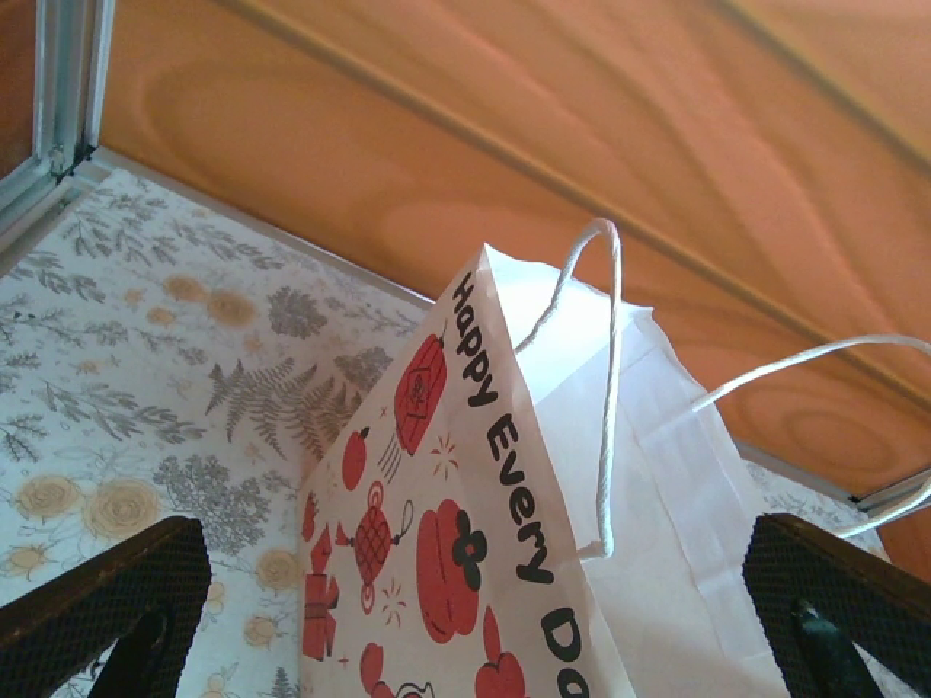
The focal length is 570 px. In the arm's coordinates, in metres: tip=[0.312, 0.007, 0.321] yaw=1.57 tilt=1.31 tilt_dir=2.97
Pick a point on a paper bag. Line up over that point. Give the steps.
Paper bag: pixel (582, 496)
Going straight down, the gripper lands: below the image
Error right in the image ≈ 0.162 m
Error up in the image ≈ 0.133 m
Image right, in the arm's axes = (cos(yaw), sin(yaw)) = (cos(1.57), sin(1.57)) = (0.001, 1.000)
Image up, in the arm's axes = (-sin(yaw), cos(yaw)) = (-1.000, 0.001)
Move = error right · image right + error up · image up = 0.162 · (0.001, 1.000) + 0.133 · (-1.000, 0.001) = (-0.133, 0.162) m
New position = tip + move = (0.312, 0.007) + (-0.133, 0.162) = (0.179, 0.169) m
Distance to move = √((-0.133)² + 0.162²) = 0.210 m
Already lined up (within 0.02 m)? 0.210 ≥ 0.02, so no
